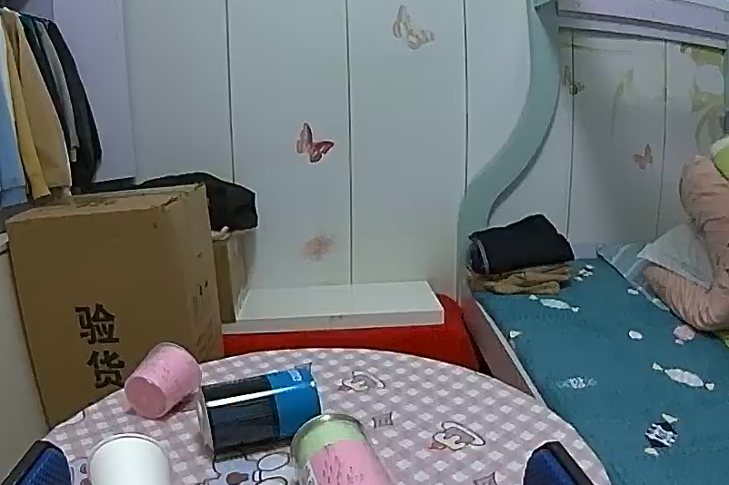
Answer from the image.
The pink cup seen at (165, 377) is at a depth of 59.3 cm.
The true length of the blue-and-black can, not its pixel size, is 11.4 cm.
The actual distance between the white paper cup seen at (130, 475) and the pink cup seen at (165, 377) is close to 19.7 cm.
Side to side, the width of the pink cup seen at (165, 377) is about 6.1 cm.
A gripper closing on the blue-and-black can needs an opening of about 6.8 cm.
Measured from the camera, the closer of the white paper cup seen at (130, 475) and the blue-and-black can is the white paper cup.
